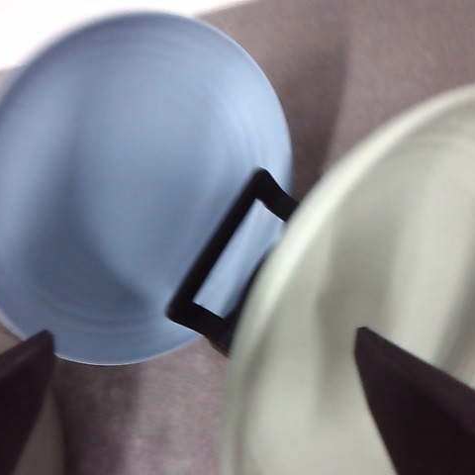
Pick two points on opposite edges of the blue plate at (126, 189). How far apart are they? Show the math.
True size ≈ 19.3 cm
Opposite edges: (19, 335), (210, 26)
Size in pixels = √((210 - 19)² + (335 - 26)²) = 363 px
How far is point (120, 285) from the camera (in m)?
0.279
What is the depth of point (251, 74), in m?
0.265
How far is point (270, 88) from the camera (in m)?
0.270
